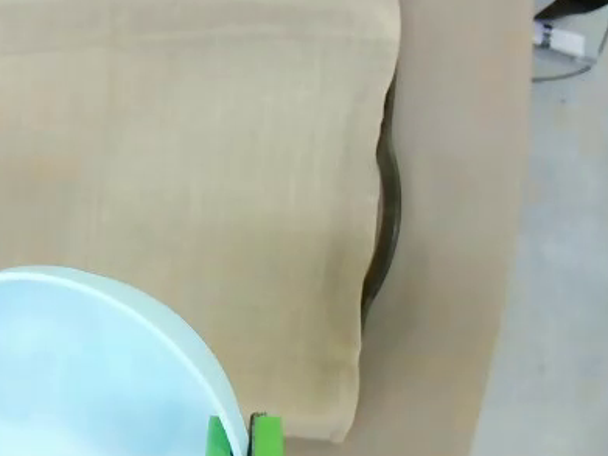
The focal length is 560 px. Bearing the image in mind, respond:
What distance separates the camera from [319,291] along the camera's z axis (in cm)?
39.7

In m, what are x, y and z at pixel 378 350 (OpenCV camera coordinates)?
(0.056, 0.089, 0.409)

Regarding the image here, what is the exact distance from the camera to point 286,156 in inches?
15.47

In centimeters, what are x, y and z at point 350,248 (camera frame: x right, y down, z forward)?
(3.3, 1.4, 39.5)

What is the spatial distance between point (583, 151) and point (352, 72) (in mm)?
1139

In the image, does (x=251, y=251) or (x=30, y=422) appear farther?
(x=251, y=251)

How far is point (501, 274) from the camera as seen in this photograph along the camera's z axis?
0.407m

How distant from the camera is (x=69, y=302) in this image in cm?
13.9

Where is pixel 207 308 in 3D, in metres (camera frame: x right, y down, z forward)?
(-0.068, 0.057, 0.397)

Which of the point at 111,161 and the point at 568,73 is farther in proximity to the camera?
the point at 568,73

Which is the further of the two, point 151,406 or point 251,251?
point 251,251

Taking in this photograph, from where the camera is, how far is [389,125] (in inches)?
14.90

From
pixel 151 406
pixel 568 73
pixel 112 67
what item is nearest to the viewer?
pixel 151 406

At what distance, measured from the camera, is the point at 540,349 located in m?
1.325

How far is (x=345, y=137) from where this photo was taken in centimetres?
39.0

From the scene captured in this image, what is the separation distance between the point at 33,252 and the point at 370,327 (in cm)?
26.1

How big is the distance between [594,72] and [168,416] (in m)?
1.459

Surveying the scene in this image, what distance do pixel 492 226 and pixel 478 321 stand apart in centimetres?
7.1

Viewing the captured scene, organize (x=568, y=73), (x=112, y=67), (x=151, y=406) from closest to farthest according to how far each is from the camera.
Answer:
(x=151, y=406) → (x=112, y=67) → (x=568, y=73)

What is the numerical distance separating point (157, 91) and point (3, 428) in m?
0.291

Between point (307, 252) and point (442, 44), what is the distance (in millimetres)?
184

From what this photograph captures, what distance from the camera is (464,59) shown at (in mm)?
399

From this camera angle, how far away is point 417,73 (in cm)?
40.0
